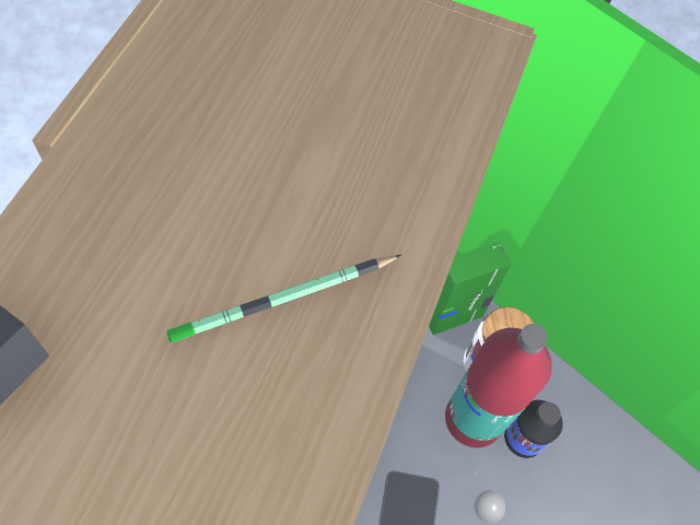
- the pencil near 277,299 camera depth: 0.445 m
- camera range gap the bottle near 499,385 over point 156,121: 0.354 m
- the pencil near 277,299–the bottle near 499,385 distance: 0.488 m
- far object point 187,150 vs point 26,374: point 187,150
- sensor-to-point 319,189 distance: 0.493 m
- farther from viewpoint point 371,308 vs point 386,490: point 386,490
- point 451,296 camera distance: 1.031 m
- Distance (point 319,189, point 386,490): 0.647 m
